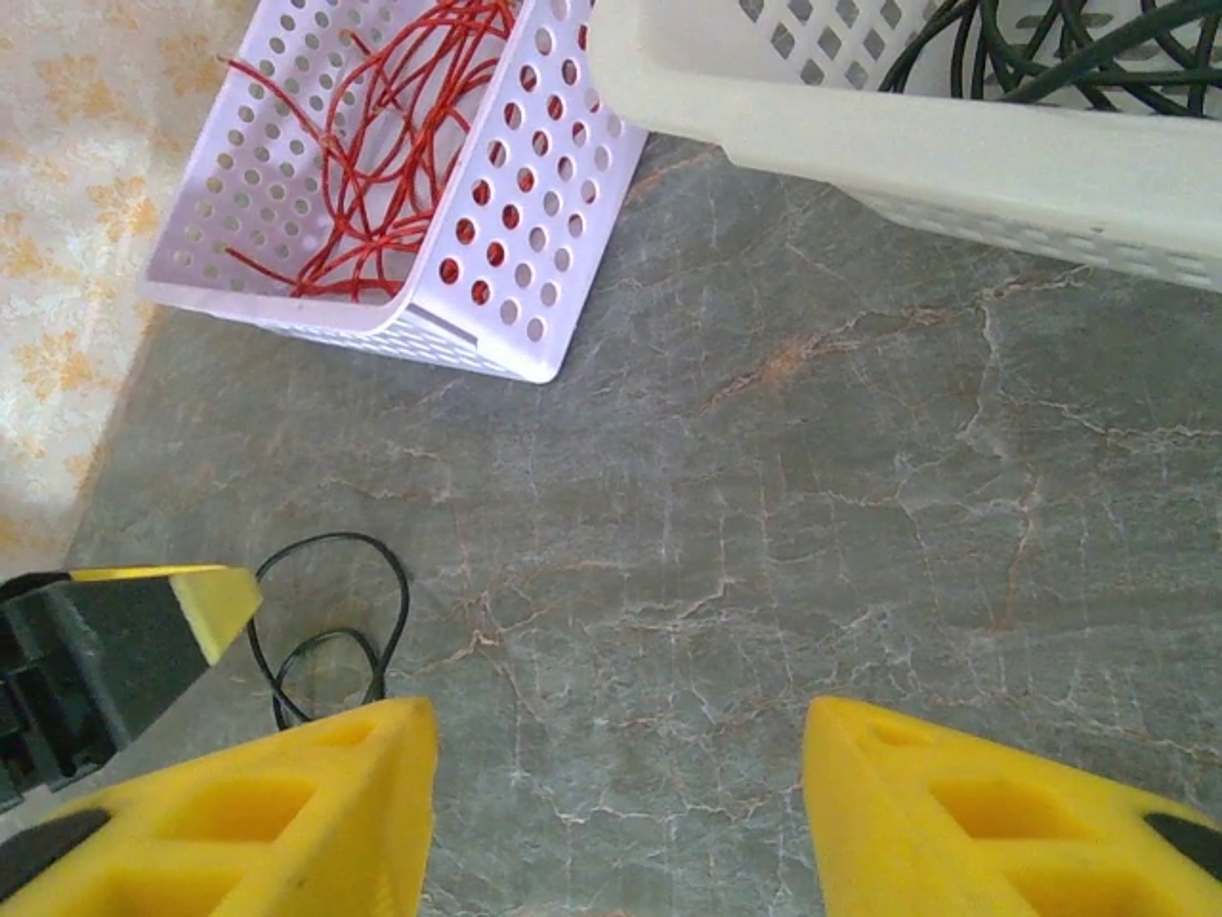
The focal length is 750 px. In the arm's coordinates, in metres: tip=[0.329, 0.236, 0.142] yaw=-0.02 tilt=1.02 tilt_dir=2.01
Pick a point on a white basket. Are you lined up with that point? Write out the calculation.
White basket: pixel (898, 146)
Going straight down, the gripper lands at: (914, 755)
Offset right in the image: about 0.042 m (measured in the arm's xy plane; from this camera angle, the point appears left of the landing spot)
Offset up in the image: about 0.087 m
Image right, in the arm's axes = (cos(yaw), sin(yaw)) = (cos(-0.02), sin(-0.02)) = (1.000, -0.020)
Image up, in the arm's axes = (-sin(yaw), cos(yaw)) = (0.020, 1.000)
Move = offset right * image right + offset up * image up = 0.042 * (1.000, -0.020) + 0.087 * (0.020, 1.000) = (0.044, 0.086) m
Goal = tip + move = (0.329, 0.236) + (0.044, 0.086) = (0.373, 0.322) m
Distance to move = sqrt(0.044^2 + 0.086^2) = 0.097 m
Lined up (within 0.02 m)? 0.097 >= 0.02, so no
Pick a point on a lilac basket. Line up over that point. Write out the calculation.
Lilac basket: pixel (516, 247)
Going straight down, the gripper lands at: (914, 755)
Offset right in the image: about -0.096 m
Offset up in the image: about 0.168 m
Image right, in the arm's axes = (cos(yaw), sin(yaw)) = (cos(-0.02), sin(-0.02)) = (1.000, -0.020)
Image up, in the arm's axes = (-sin(yaw), cos(yaw)) = (0.020, 1.000)
Move = offset right * image right + offset up * image up = -0.096 * (1.000, -0.020) + 0.168 * (0.020, 1.000) = (-0.093, 0.170) m
Goal = tip + move = (0.329, 0.236) + (-0.093, 0.170) = (0.236, 0.406) m
Distance to move = sqrt((-0.093)^2 + 0.170^2) = 0.194 m
Lined up to begin with (within 0.02 m)? 0.194 >= 0.02, so no
